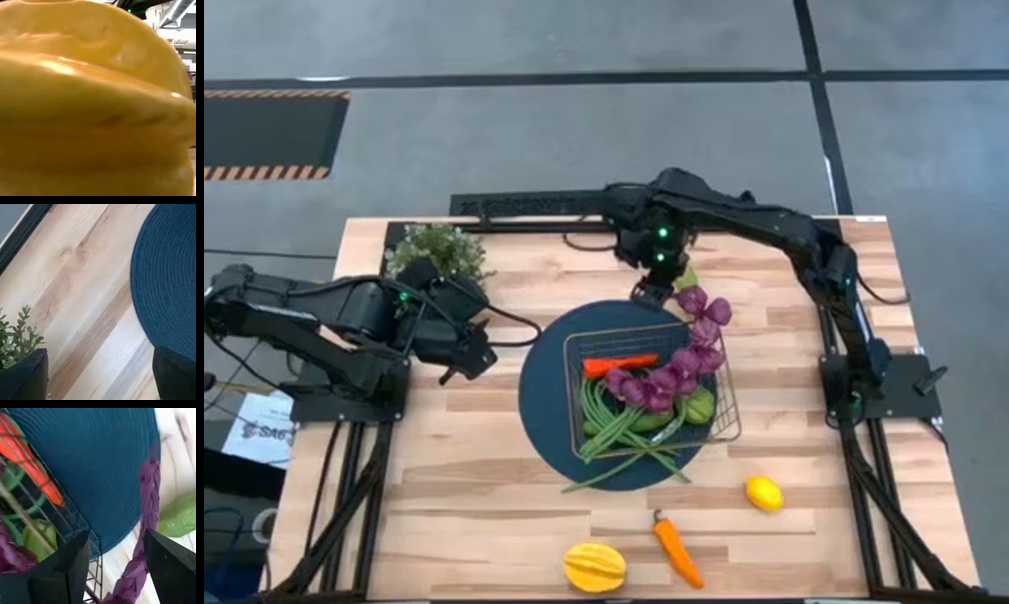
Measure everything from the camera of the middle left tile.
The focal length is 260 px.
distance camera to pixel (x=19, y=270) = 45.0 cm.
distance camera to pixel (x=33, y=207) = 46.1 cm.
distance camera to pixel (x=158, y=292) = 37.7 cm.
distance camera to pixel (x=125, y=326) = 37.5 cm.
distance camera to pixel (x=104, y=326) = 38.3 cm.
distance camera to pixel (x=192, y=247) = 38.6 cm.
